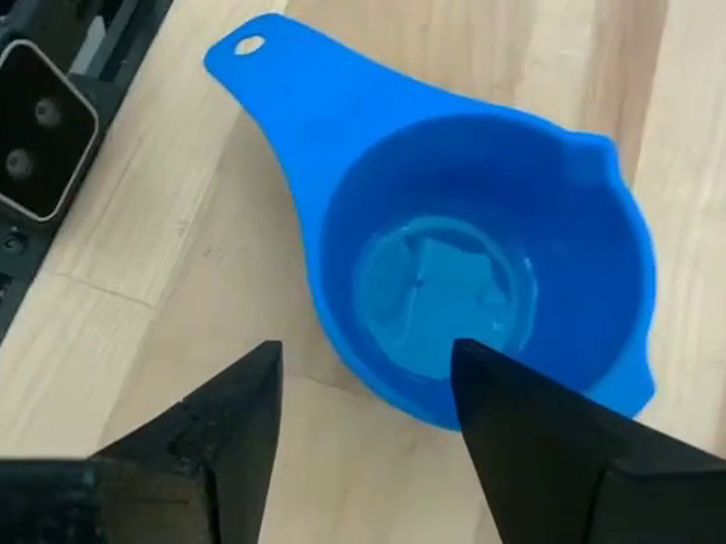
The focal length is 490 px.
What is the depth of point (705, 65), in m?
0.181
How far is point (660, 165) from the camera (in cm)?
17.2
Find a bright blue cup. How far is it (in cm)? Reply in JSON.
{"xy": [475, 233], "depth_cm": 16.2}
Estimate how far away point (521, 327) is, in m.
0.153
